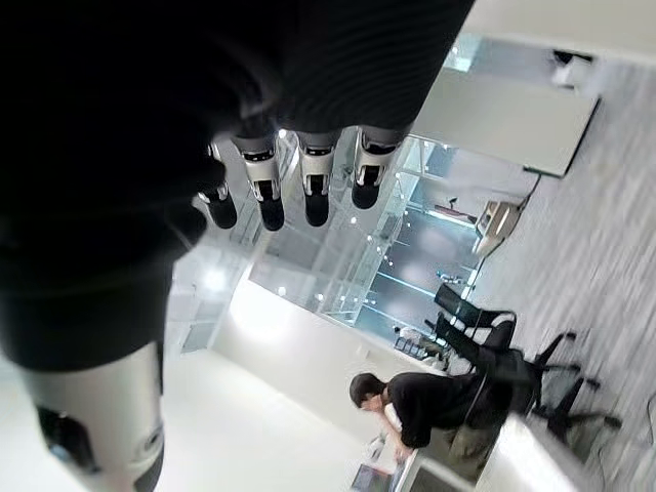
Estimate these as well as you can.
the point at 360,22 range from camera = 5.7 cm.
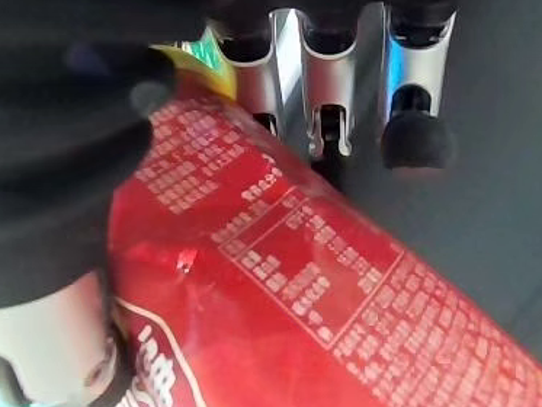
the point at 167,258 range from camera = 9.9 cm.
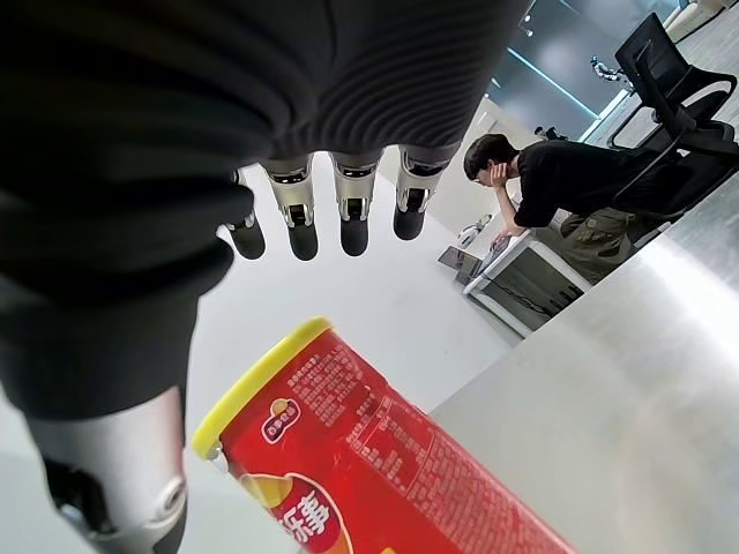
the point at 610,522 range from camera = 22.2 cm.
